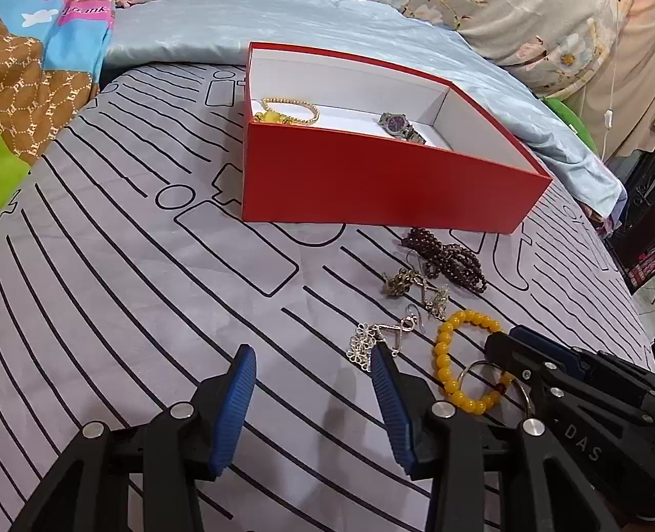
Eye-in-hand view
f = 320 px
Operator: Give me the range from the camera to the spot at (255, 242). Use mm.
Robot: Maybe 175 millimeters.
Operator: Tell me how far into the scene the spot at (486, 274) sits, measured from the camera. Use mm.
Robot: Somewhere near 208 millimeters.
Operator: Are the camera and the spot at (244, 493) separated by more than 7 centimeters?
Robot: Yes
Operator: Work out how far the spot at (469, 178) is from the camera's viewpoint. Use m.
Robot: About 0.18 meters from the camera.
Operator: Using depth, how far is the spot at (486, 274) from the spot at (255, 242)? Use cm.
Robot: The distance is about 16 centimeters.
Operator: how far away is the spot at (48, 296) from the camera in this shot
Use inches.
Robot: About 5 inches from the camera.
